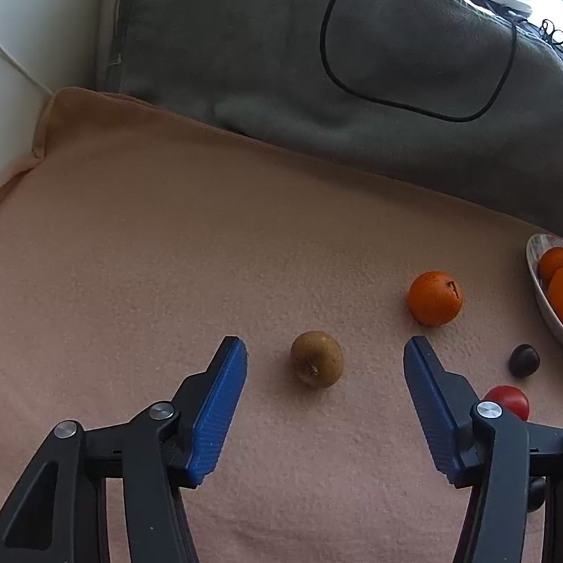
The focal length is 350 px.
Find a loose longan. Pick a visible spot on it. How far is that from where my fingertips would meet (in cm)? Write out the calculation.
Where the fingertips would meet: at (325, 343), depth ≈ 13.1 cm
Loose longan: at (317, 360), depth ≈ 15.8 cm
Ahead = object depth - fingertip depth = 15.8 - 13.1 = 2.7 cm
Right of the fingertips ≈ -0.4 cm
Down from the fingertips ≈ 1.5 cm
Total distance = sqrt(ahead^2 + right^2 + down^2) = sqrt(2.7^2 + (-0.4)^2 + 1.5^2) = 3.1 cm
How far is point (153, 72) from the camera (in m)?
0.25
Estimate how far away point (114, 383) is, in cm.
13.1
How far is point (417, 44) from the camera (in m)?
0.22
